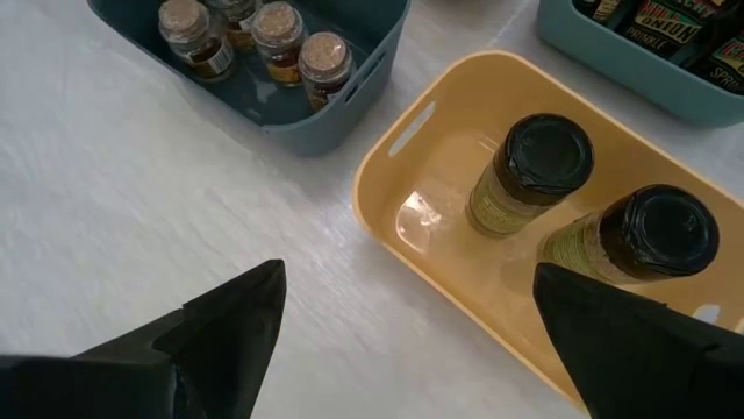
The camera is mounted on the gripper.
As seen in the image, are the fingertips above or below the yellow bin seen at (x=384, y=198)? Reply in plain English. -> The fingertips appear below the yellow bin seen at (x=384, y=198) in the image.
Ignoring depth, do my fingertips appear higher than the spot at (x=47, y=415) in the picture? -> Yes.
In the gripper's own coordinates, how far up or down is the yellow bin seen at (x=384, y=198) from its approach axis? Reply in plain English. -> For the arm to point straight at the yellow bin seen at (x=384, y=198), its up/down shift in gripper coordinates is 29 millimeters down.
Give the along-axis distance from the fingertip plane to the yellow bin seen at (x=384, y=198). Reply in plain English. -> The axial distance from the jaws to the yellow bin seen at (x=384, y=198) is 154 millimeters.
